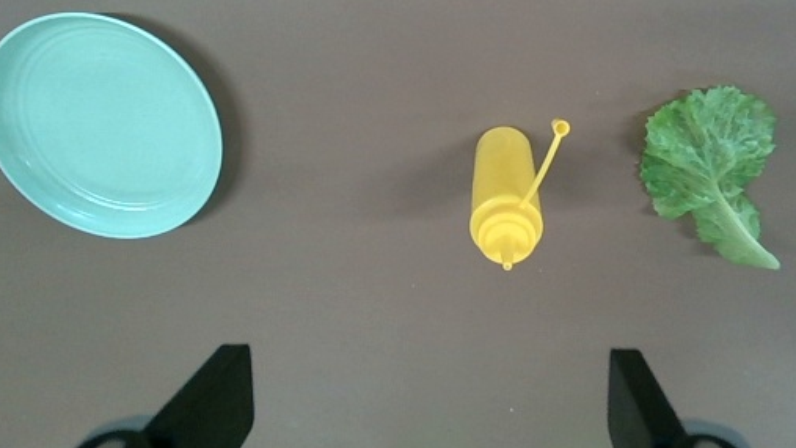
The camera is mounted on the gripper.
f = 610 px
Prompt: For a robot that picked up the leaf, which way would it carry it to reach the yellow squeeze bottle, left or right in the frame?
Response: left

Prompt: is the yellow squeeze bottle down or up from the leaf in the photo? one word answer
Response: down

